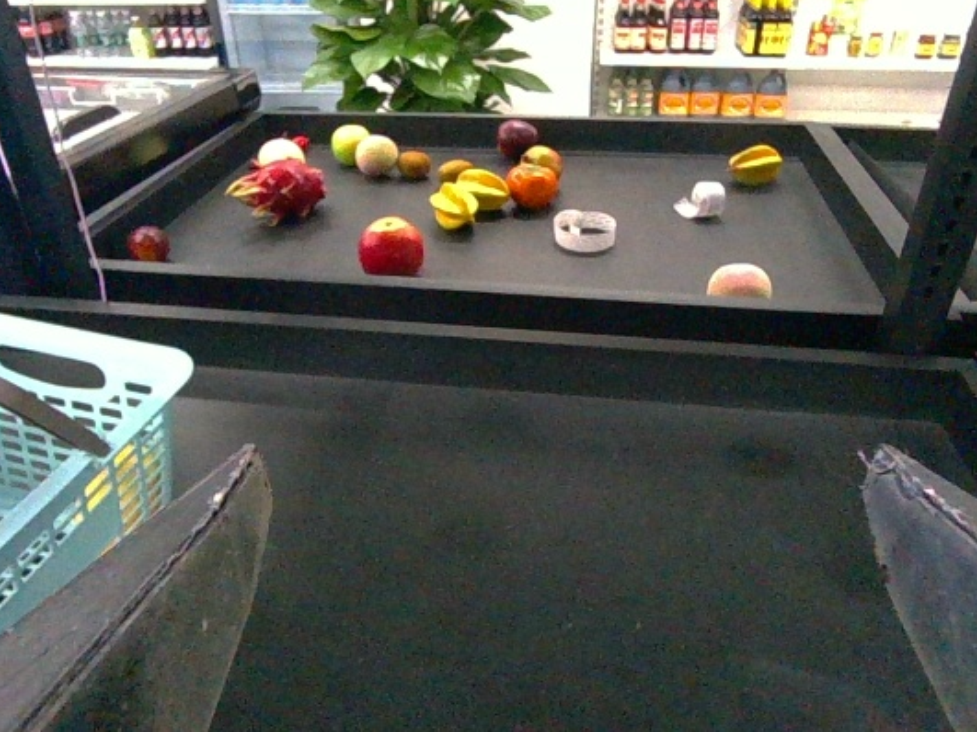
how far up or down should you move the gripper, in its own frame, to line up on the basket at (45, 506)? Down by 252 millimetres
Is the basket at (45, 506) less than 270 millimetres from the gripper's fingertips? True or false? False
